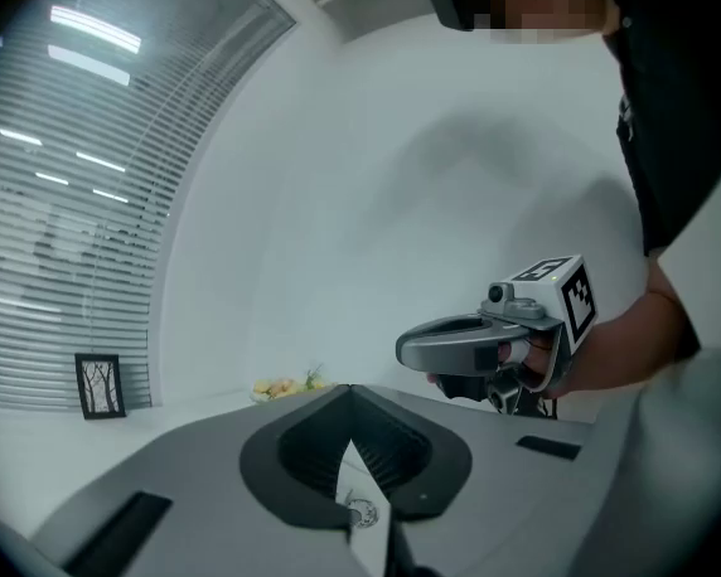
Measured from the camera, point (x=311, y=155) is 582 mm away.
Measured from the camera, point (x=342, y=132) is 523 mm away.
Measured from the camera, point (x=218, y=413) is 401 mm away.
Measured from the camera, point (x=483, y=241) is 298 mm away.
